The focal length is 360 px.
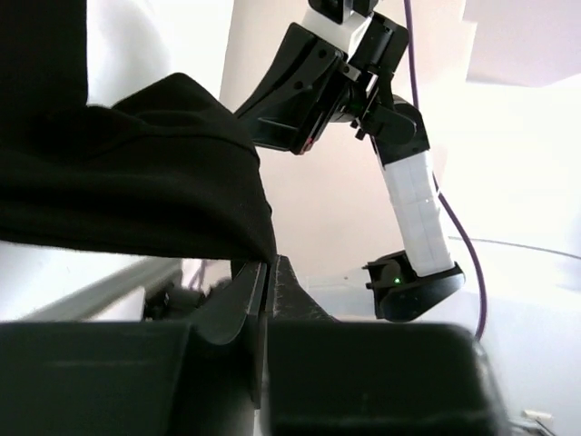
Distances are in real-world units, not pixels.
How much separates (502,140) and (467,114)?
0.108m

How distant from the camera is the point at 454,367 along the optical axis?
0.031 m

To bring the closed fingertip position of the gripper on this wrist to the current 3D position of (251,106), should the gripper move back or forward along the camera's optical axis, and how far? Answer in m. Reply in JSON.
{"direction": "forward", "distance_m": 0.157}

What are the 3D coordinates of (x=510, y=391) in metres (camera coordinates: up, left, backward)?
(-0.455, -0.610, -0.947)

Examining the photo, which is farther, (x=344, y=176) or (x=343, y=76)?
(x=344, y=176)

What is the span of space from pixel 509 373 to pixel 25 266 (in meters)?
1.117

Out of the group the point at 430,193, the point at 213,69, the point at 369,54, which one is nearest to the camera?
the point at 369,54

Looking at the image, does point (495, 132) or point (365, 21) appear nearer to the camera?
point (365, 21)

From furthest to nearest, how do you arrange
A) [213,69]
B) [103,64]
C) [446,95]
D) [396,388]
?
[446,95], [213,69], [103,64], [396,388]

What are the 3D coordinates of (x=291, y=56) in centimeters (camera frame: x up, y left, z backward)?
(14.5, -0.7, -31.4)

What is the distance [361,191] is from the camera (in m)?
0.872

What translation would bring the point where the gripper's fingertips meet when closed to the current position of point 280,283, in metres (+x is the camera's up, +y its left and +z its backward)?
(-0.002, -0.004, 0.044)

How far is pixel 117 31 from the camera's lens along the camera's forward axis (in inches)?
12.25

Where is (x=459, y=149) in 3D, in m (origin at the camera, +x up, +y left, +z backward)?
(0.177, -0.434, -0.873)

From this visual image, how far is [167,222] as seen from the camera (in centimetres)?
14.1

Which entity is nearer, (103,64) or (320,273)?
(103,64)

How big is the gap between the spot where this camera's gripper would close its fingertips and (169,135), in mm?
92

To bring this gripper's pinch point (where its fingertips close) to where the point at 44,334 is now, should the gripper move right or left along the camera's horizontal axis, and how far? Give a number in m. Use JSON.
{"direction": "left", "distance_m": 0.017}

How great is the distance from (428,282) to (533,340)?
68.5 cm

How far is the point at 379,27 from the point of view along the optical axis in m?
0.365

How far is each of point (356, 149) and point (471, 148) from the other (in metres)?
0.287

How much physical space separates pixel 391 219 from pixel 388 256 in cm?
33.5

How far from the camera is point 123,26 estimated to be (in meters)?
0.319

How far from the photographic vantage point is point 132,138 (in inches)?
7.46

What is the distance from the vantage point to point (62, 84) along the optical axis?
240mm

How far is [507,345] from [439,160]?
0.530m

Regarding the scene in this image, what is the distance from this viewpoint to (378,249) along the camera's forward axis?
2.892ft
